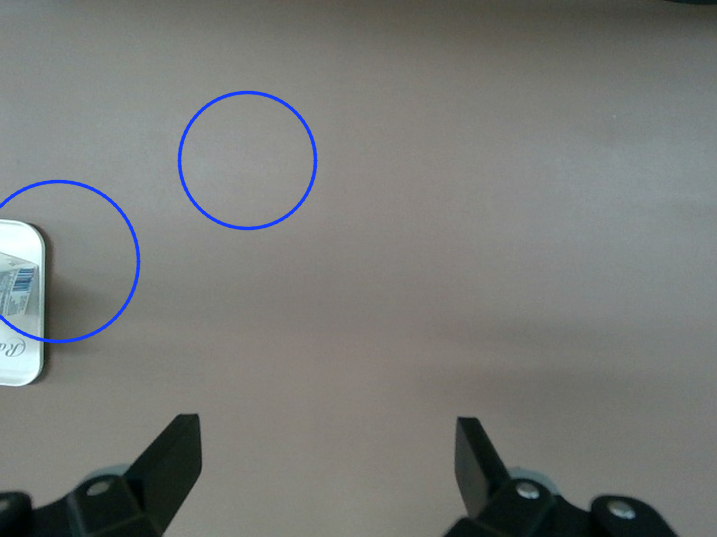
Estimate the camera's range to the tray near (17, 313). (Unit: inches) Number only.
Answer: 21.6
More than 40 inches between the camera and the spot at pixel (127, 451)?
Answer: no
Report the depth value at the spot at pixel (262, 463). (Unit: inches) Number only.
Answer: 23.4
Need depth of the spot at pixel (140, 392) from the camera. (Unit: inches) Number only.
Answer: 23.0
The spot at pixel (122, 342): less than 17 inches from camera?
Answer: no
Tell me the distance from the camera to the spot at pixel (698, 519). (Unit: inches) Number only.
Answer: 23.5
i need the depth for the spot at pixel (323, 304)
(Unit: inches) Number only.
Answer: 22.4
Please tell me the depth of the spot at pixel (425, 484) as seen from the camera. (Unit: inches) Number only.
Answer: 23.4
